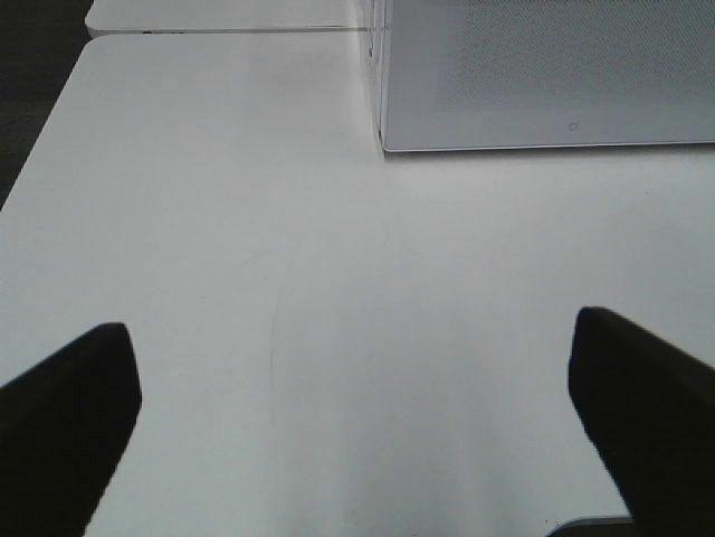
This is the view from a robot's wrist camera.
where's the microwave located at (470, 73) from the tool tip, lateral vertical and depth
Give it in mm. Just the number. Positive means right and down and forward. 103, -41, 385
